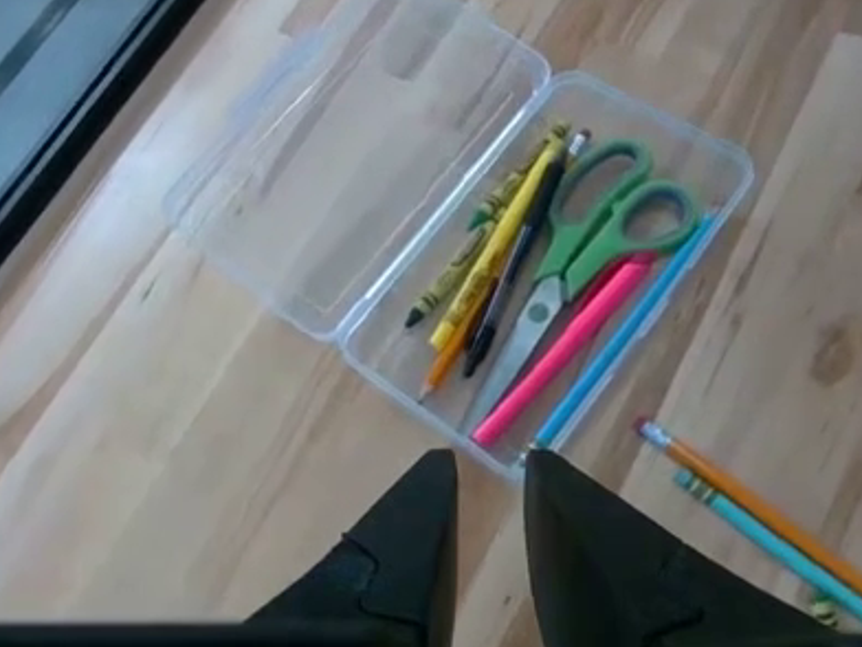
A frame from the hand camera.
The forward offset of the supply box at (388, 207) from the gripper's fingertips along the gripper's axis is 34.0 centimeters.
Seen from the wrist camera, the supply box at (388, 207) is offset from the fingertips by 3.9 centimeters to the left.
